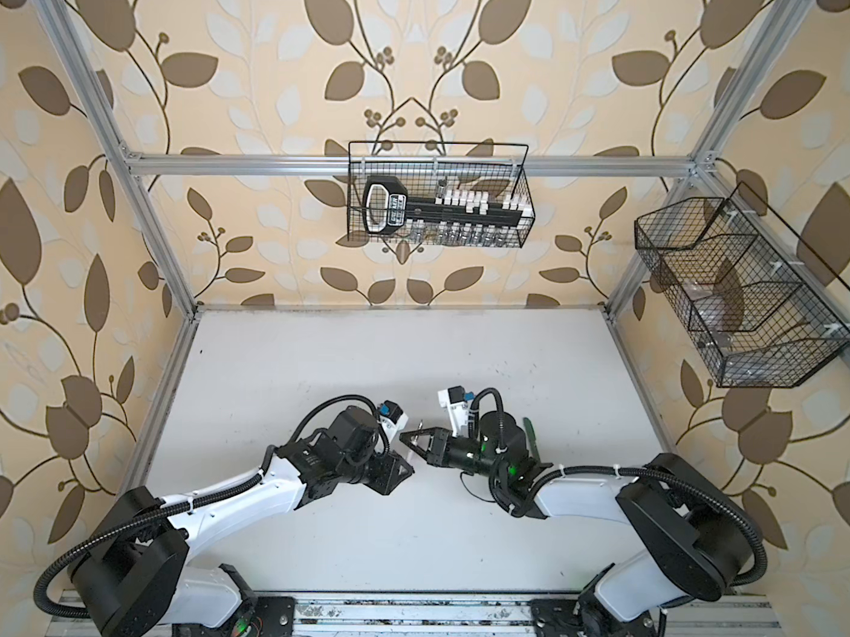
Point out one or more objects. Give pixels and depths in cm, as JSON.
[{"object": "black tool in basket", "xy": [387, 209], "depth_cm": 85.4}]
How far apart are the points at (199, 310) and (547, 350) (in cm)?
95.6
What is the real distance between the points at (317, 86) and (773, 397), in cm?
99.5
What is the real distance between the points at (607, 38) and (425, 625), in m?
1.062
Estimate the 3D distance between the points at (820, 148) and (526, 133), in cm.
45.1
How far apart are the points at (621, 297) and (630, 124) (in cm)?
45.9
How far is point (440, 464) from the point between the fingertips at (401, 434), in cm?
11.0
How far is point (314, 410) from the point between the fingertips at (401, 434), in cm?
17.6
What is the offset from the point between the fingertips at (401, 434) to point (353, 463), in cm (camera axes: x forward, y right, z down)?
-16.6, -8.4, 1.5
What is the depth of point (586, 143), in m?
0.911
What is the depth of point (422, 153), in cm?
92.8
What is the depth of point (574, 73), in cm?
80.9
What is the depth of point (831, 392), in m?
0.674
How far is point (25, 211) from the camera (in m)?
0.702
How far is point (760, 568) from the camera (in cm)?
43.5
